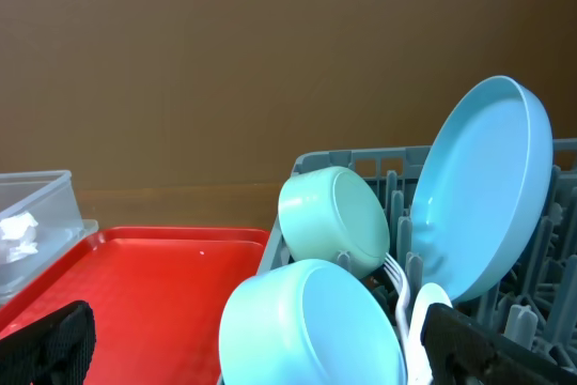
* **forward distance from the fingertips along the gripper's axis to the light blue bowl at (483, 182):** 8 inches
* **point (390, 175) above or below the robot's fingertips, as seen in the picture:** above
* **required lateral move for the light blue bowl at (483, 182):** right
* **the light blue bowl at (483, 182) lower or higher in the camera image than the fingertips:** higher
